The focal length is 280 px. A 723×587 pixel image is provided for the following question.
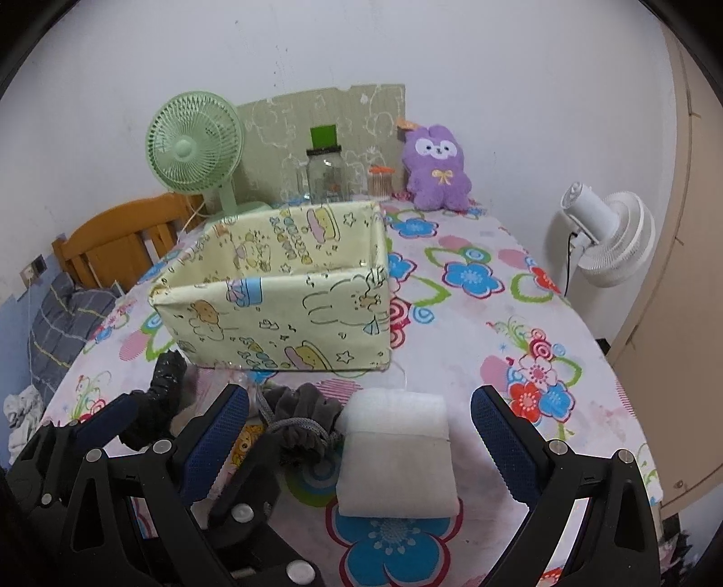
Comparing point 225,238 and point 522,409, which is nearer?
point 522,409

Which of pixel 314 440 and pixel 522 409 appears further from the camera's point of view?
pixel 522 409

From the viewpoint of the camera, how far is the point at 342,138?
577mm

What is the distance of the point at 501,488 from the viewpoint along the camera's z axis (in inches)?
5.58

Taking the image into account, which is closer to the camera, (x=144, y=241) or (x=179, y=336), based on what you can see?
(x=179, y=336)

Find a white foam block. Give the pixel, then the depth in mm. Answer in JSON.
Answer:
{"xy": [398, 456], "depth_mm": 151}

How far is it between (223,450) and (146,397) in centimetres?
14.8

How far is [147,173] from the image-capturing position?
58.1cm

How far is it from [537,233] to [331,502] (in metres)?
0.853

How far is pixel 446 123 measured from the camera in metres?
0.535

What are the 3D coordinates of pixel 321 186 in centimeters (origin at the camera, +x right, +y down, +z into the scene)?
(-7.5, -24.4, 51.4)

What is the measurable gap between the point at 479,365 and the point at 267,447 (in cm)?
19.3

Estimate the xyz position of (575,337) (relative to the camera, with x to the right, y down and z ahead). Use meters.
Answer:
(0.236, 0.030, 0.236)

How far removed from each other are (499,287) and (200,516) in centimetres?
38.1

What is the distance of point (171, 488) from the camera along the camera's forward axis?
0.050 metres

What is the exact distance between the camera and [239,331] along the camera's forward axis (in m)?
0.203

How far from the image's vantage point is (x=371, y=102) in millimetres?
516

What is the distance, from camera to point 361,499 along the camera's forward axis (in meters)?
0.134
